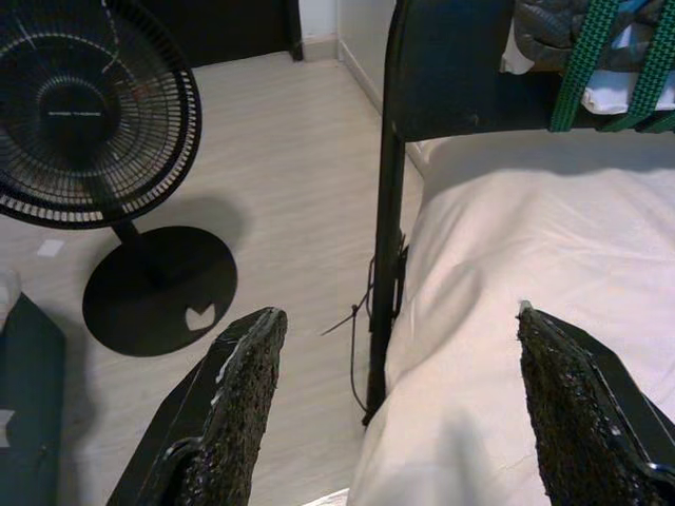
How much farther the spot at [139, 349] is than the fan at [89, 116] from the camera: 28 cm.
Ranking the chair leg at [384, 274] and the spot at [490, 41] by depth, the farther comes out as the chair leg at [384, 274].
The scene depth at the spot at [35, 134] is 57 cm.
The spot at [79, 173] is at a depth of 61 cm.
Between the spot at [494, 34] and the spot at [512, 174], the greater distance from the camera belongs to the spot at [512, 174].
The camera sees the spot at [100, 180] at a depth of 63 cm.
